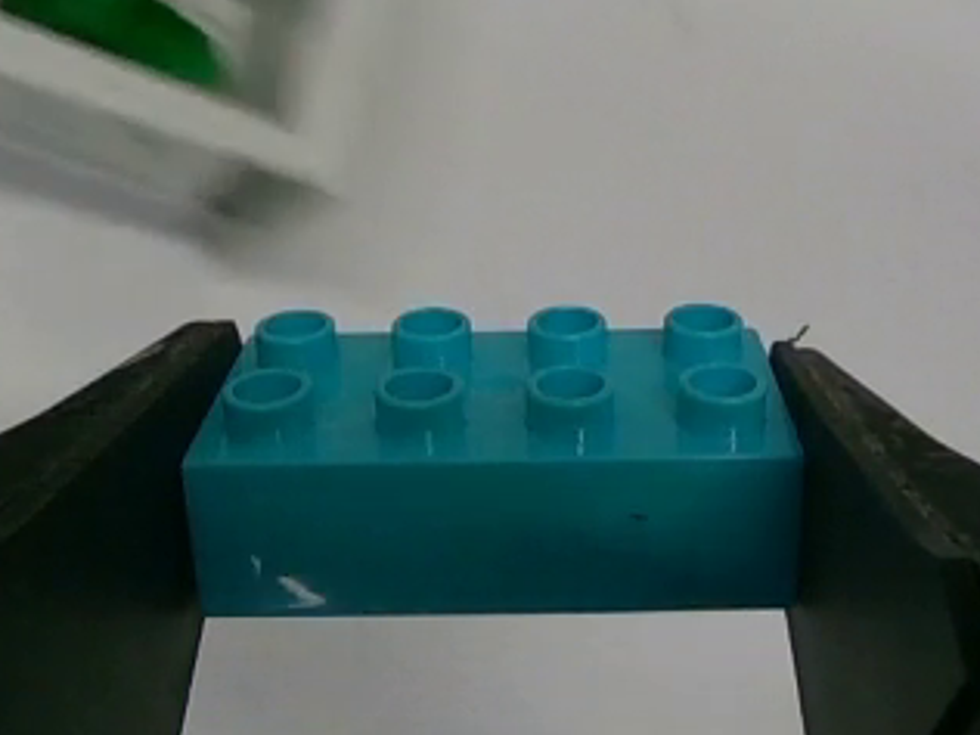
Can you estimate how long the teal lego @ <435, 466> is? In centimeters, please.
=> 6.2
